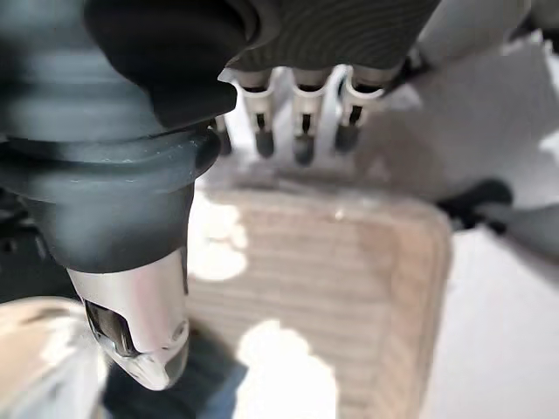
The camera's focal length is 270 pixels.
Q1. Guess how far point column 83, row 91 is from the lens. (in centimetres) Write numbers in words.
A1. five centimetres

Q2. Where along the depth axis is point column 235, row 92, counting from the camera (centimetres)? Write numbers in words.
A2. seven centimetres

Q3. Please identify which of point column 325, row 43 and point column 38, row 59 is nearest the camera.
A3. point column 38, row 59

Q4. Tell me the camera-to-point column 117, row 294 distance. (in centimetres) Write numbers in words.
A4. seven centimetres

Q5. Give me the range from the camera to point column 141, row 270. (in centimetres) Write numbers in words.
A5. seven centimetres

